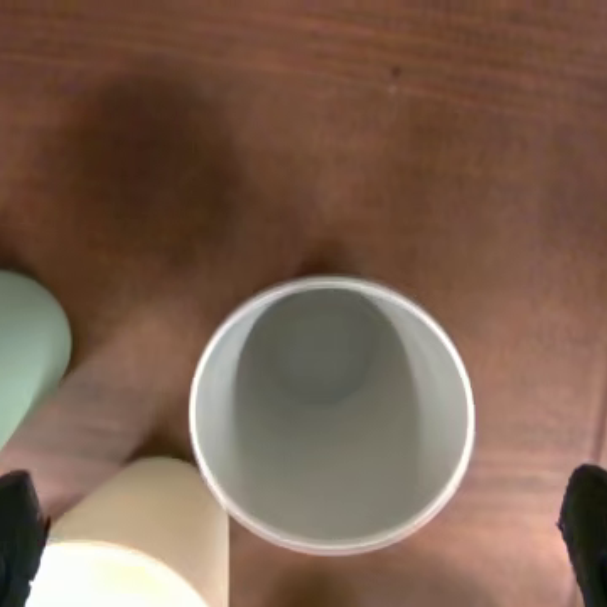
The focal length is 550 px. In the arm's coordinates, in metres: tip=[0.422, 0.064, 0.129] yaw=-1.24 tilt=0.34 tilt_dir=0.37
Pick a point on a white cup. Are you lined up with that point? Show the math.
White cup: pixel (334, 410)
Spot straight below the gripper: (311, 346)
Gap right in the image ≈ 0.010 m
Gap up in the image ≈ -0.027 m
Image right, in the arm's axes = (cos(yaw), sin(yaw)) = (cos(-1.24), sin(-1.24)) = (0.325, -0.946)
Image up, in the arm's axes = (-sin(yaw), cos(yaw)) = (0.946, 0.325)
Move = gap right · image right + gap up · image up = 0.010 · (0.325, -0.946) + (-0.027) · (0.946, 0.325) = (-0.022, -0.018) m
New position = tip + move = (0.422, 0.064) + (-0.022, -0.018) = (0.400, 0.046) m
Length of the move = √((-0.022)² + (-0.018)²) = 0.028 m
Lined up (within 0.02 m)? 0.028 ≥ 0.02, so no
